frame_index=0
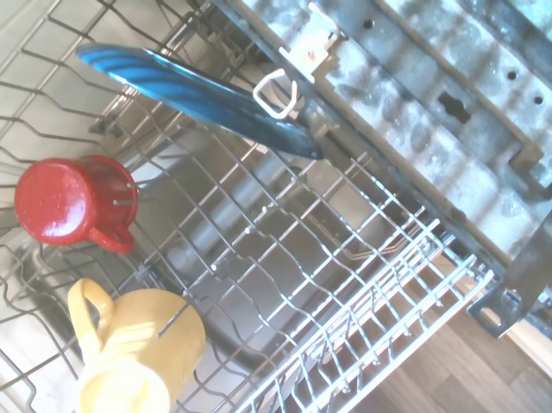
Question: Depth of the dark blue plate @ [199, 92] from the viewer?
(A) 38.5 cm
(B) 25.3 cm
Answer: (A)

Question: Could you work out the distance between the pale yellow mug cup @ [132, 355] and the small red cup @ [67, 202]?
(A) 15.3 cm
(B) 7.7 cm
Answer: (A)

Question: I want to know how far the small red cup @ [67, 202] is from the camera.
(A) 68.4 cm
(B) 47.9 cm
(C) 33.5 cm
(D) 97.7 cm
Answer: (B)

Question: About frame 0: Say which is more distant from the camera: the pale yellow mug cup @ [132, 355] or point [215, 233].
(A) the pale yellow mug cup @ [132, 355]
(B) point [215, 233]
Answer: (B)

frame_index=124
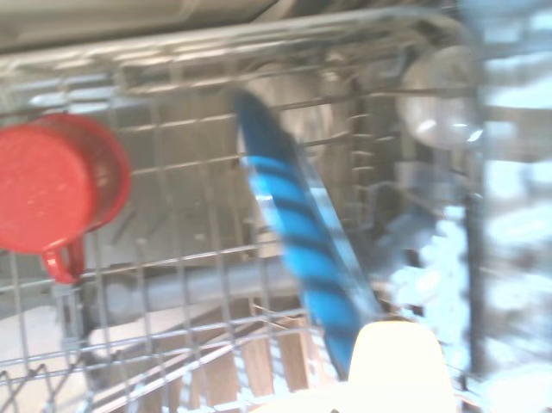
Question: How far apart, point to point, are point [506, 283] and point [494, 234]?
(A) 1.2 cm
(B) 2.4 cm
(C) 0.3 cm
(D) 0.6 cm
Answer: (B)

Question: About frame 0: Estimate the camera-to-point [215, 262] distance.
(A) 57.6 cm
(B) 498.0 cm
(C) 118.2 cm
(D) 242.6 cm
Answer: (A)

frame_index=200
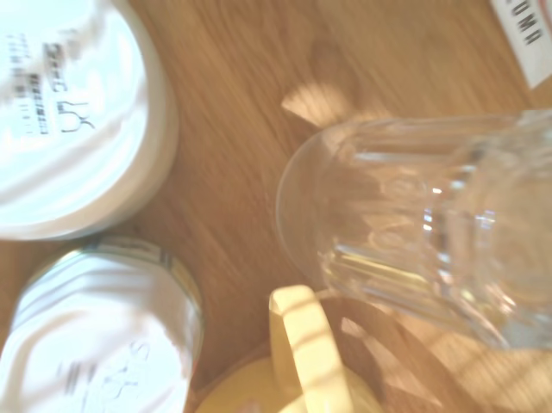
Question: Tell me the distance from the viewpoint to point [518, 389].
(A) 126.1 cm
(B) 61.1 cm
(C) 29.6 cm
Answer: (C)

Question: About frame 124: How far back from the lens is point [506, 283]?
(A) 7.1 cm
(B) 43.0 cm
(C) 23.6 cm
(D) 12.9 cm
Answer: (C)

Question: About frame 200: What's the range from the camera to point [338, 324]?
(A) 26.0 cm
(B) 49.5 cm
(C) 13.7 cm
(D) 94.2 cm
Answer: (A)

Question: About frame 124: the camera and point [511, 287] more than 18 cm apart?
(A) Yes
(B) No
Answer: (A)

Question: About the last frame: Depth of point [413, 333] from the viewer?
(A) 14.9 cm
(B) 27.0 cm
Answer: (B)

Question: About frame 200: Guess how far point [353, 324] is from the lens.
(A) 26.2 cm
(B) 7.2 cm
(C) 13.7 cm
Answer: (A)

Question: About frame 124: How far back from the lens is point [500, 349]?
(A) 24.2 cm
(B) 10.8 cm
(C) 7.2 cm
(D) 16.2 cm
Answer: (A)

